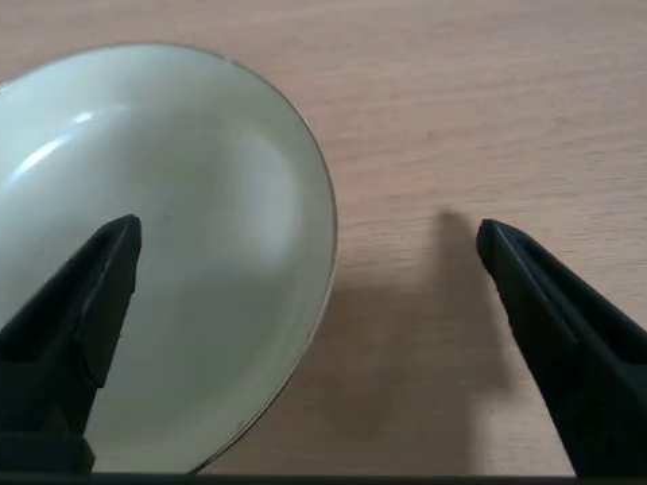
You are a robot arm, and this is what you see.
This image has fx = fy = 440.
Depth-wise, of pixel (244, 443) and the dish at (201, 256), the nearer is pixel (244, 443).
Between pixel (305, 68) and pixel (419, 283), the greater distance from the camera belongs to pixel (305, 68).
Between the dish at (201, 256) and pixel (2, 412), the distance is 104 millimeters.
Relative to the camera, pixel (170, 309) sits at a depth of 155 millimeters.
